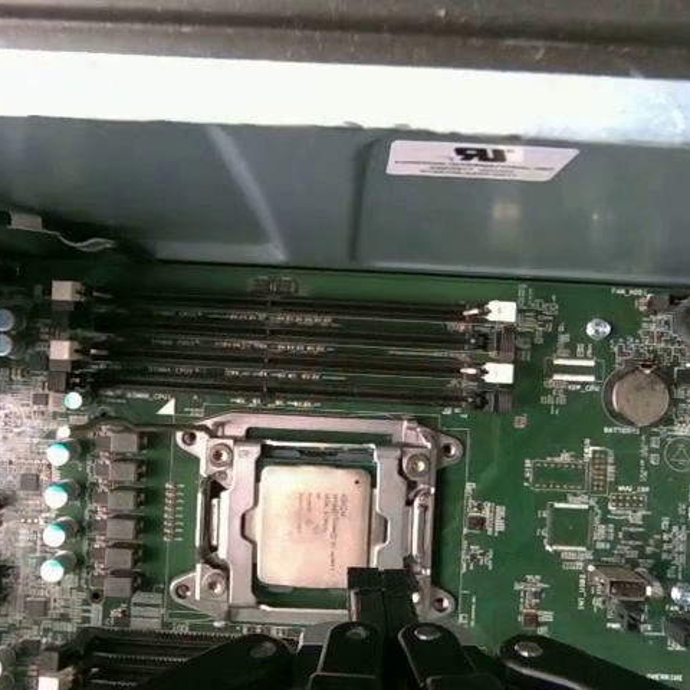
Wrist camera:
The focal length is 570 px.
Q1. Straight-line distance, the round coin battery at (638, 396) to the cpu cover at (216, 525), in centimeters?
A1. 15.6 cm.

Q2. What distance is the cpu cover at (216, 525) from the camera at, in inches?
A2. 7.9 in.

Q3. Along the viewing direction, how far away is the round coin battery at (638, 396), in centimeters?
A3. 19.9 cm.

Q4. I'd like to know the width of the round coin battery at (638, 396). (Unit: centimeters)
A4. 2.4 cm.

